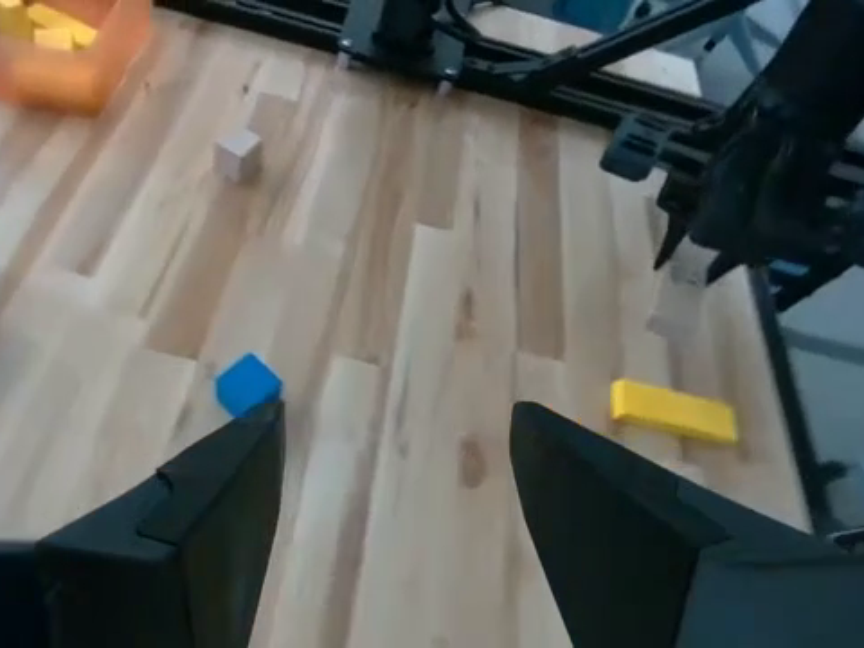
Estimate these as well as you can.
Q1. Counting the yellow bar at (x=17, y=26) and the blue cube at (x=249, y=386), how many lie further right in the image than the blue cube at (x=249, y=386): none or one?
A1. None

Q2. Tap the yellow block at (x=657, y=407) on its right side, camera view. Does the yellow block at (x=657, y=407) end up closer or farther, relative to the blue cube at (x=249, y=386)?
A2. Closer

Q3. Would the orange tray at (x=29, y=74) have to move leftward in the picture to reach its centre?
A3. No

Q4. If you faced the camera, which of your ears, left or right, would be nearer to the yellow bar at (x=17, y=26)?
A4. Right

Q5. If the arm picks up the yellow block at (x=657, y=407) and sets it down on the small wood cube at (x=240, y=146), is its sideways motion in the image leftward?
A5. Yes

